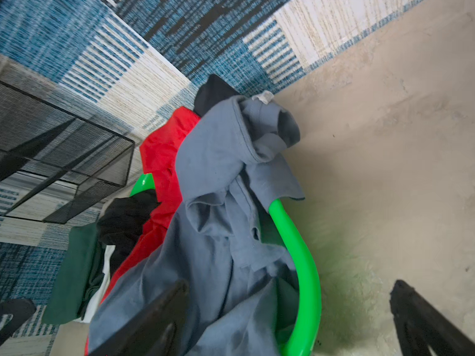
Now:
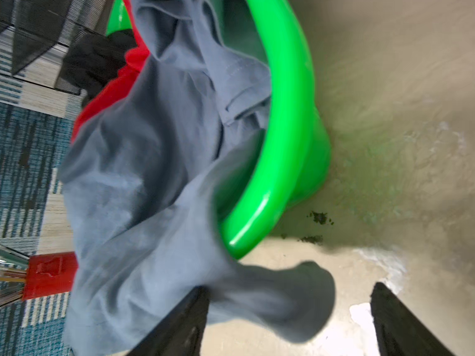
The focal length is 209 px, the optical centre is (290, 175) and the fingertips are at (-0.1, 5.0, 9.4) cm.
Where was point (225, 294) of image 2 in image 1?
out of view
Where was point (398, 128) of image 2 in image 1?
[349, 273]
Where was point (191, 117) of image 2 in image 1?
[205, 260]
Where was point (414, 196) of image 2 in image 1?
[366, 319]
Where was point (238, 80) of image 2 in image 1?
[260, 249]
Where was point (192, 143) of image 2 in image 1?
[205, 281]
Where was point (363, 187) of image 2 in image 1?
[336, 313]
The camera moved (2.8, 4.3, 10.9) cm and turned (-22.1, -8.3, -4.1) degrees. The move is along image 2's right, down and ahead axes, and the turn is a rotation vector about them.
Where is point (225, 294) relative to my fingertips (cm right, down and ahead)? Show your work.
In image 1: out of view, so can't triangulate
Depth by eye: about 8.3 cm
Right of the camera: about -2.6 cm
Down from the camera: about 4.5 cm
From the fingertips = (right, down, depth) - fingertips = (-2.6, 4.5, 8.3) - (-0.1, 5.0, 9.4) = (-2.5, -0.5, -1.1) cm
Between the fingers? maybe
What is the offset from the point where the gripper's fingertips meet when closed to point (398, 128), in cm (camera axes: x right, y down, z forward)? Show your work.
In image 1: (349, 273)
Lens distortion: small, but non-square pixels can throw off triangulation
Depth by eye: about 13.5 cm
Right of the camera: about 7.0 cm
Down from the camera: about -2.8 cm
From the fingertips = (right, down, depth) - fingertips = (7.0, -2.8, 13.5) - (-0.1, 5.0, 9.4) = (7.1, -7.8, 4.1) cm
Between the fingers? no
